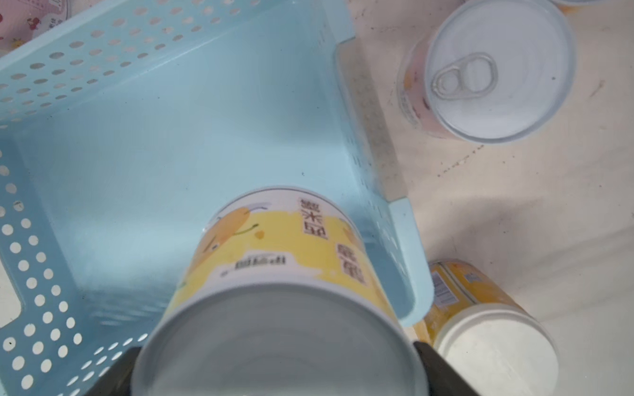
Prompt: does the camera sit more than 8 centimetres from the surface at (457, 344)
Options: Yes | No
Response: Yes

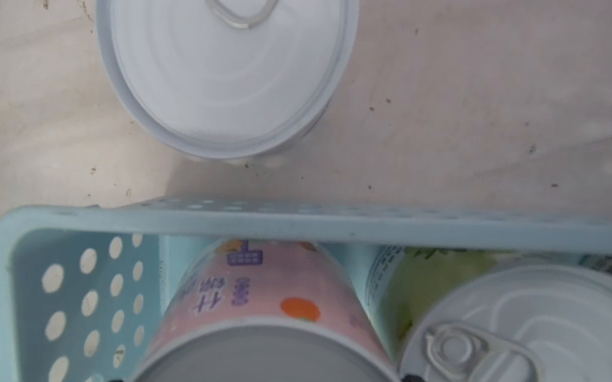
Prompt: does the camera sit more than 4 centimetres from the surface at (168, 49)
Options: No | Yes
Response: Yes

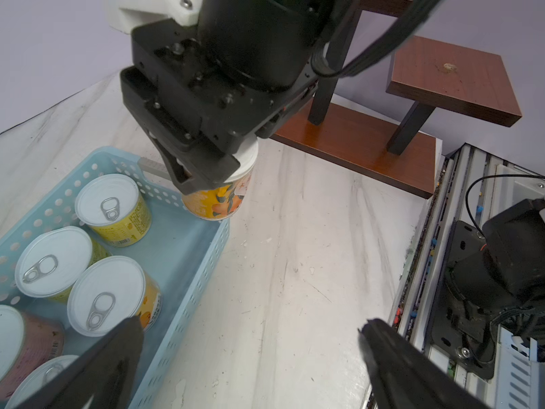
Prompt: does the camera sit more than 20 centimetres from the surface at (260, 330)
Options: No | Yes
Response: Yes

